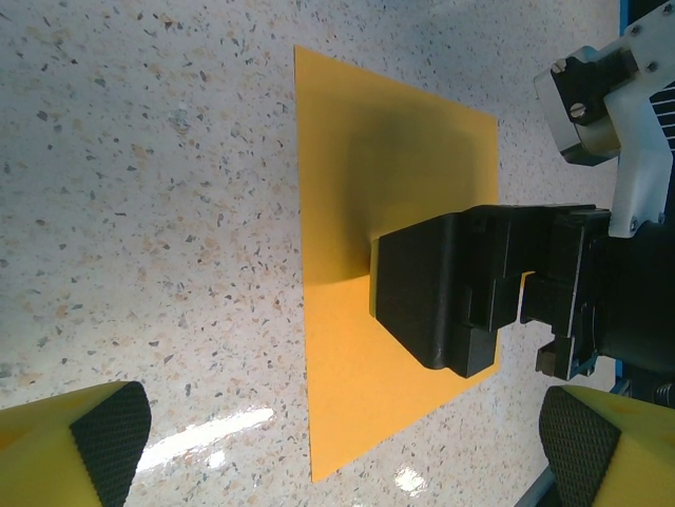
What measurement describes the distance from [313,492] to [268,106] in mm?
173

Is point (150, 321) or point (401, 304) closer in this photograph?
point (150, 321)

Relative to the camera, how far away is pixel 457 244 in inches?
5.86

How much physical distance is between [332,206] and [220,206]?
0.06 m

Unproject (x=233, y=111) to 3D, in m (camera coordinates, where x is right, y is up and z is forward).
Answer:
(-0.040, 0.054, 0.156)

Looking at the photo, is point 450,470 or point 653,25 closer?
point 653,25

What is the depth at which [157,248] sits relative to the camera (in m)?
0.14

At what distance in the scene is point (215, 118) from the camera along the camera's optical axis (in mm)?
151

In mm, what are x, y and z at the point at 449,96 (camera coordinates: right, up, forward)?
(73, 101, 265)

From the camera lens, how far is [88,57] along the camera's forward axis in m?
0.12

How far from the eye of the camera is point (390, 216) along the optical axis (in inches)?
8.84

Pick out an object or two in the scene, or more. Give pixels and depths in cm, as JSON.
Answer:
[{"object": "sheet", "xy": [390, 180], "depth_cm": 22.4}]

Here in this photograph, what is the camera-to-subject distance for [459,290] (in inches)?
5.97

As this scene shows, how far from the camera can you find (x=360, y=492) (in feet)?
0.69

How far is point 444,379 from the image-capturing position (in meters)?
0.27

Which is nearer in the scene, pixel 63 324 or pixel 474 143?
pixel 63 324

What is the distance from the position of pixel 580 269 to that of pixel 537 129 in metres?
0.28

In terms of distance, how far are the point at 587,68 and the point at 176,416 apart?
0.646 feet
